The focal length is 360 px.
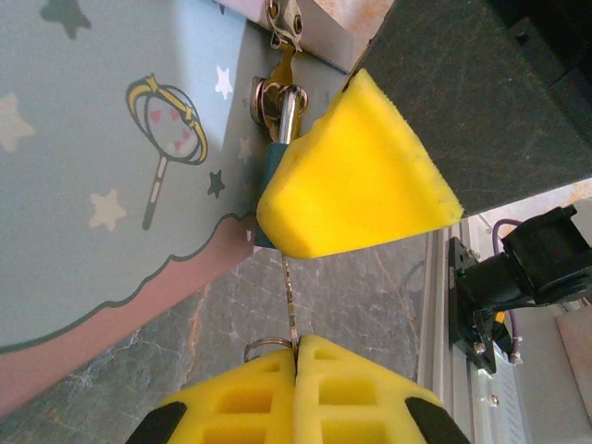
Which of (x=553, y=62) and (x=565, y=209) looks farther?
(x=565, y=209)

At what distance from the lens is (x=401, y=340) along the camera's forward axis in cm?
31.7

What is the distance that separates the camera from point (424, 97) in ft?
0.235

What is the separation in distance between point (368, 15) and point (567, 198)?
0.478m

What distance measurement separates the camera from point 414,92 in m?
0.072

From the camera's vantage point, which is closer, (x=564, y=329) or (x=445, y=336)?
(x=445, y=336)

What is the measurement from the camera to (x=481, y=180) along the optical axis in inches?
2.87

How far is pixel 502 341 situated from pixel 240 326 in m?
0.401

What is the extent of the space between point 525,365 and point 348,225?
527 mm

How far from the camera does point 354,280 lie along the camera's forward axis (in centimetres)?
31.7

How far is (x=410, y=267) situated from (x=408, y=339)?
0.317 ft

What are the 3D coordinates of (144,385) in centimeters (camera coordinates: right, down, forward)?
(-6.6, 7.3, 16.3)

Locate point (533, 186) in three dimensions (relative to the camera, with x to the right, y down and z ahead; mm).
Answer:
(50, -7, 74)

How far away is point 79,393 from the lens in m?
0.146

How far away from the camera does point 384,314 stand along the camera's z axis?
0.320m

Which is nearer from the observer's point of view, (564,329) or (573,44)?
(573,44)

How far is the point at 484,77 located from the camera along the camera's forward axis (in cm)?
7.3
